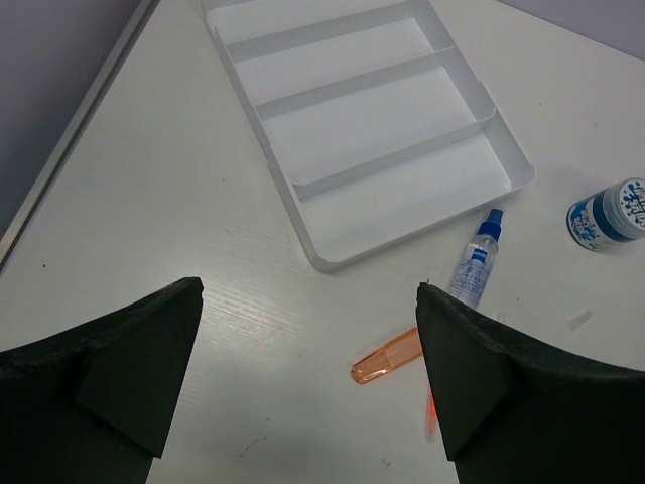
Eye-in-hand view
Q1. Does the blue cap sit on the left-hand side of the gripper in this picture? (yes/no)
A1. no

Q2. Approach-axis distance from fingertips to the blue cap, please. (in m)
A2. Still 0.206 meters.

